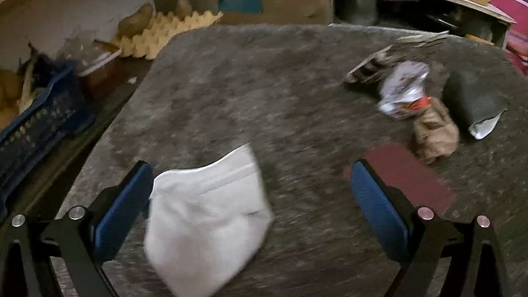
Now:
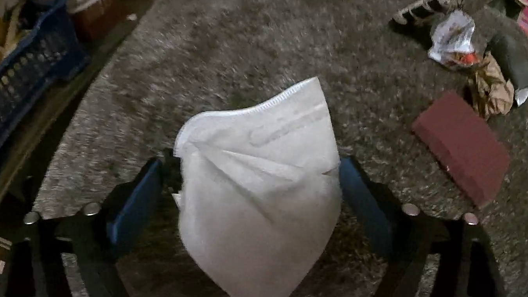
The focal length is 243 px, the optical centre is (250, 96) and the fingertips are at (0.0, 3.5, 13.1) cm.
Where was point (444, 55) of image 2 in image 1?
[394, 105]
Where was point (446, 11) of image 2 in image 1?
[388, 67]
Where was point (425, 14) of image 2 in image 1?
[370, 72]
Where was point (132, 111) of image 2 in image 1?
[125, 167]
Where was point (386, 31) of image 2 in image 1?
[340, 91]
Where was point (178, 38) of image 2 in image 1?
[161, 110]
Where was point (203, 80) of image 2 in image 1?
[177, 145]
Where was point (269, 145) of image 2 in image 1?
[209, 194]
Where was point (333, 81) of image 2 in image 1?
[277, 143]
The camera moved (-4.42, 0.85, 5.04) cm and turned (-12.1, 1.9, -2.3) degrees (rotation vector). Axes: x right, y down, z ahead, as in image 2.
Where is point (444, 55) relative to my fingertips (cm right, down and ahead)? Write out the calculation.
In image 1: (394, 105)
Lens distortion: too large to triangulate
Depth by eye ≈ 17.7 cm
Right of the camera ≈ 19.0 cm
Down from the camera ≈ -4.0 cm
From the fingertips = (right, down, depth) - fingertips = (19.0, -4.0, 17.7) - (0.0, 3.5, 13.1) = (19.0, -7.5, 4.6) cm
Between the fingers? no
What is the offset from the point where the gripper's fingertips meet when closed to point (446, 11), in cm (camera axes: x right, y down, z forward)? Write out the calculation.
In image 1: (388, 67)
Lens distortion: too large to triangulate
Depth by eye ≈ 15.2 cm
Right of the camera ≈ 17.4 cm
Down from the camera ≈ -7.5 cm
From the fingertips = (right, down, depth) - fingertips = (17.4, -7.5, 15.2) - (0.0, 3.5, 13.1) = (17.4, -11.0, 2.1) cm
Between the fingers? no
